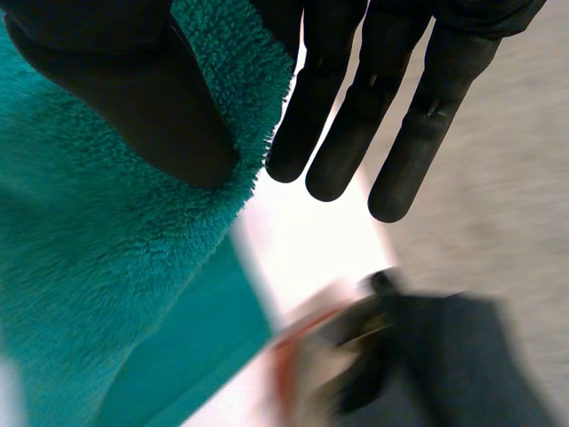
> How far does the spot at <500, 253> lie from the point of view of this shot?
55.0 cm.
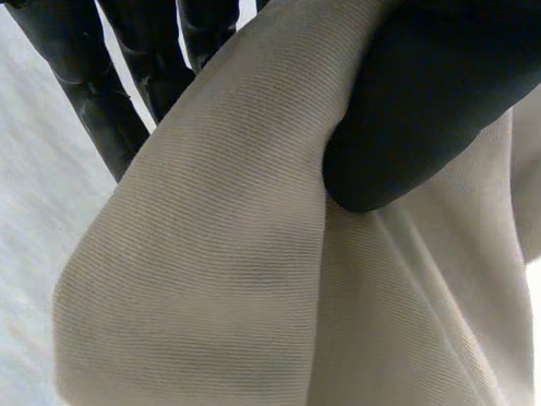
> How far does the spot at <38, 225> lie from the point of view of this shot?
53.0 cm.
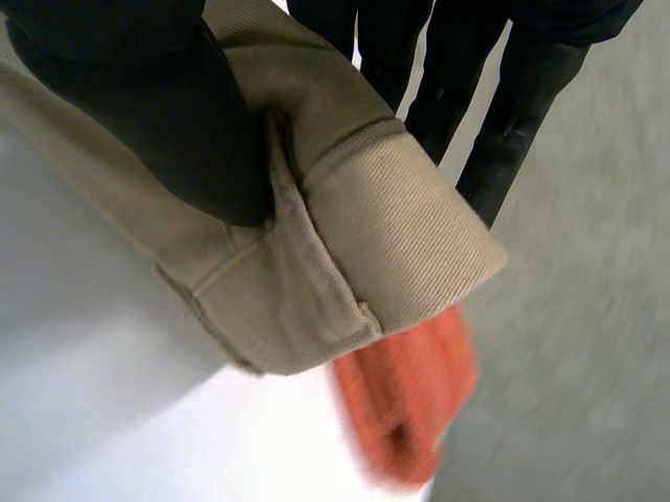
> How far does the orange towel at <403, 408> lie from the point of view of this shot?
27.9 cm.
